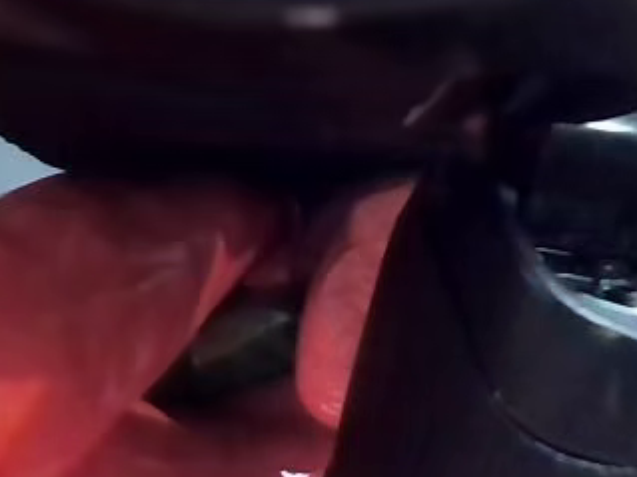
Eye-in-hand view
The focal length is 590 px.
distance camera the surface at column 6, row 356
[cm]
6.5 cm
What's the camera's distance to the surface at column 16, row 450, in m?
0.065 m
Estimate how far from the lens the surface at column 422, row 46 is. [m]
0.051 m
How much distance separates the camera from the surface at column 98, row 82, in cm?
5.6 cm
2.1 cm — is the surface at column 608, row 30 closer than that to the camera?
nope
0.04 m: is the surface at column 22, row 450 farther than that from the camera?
yep
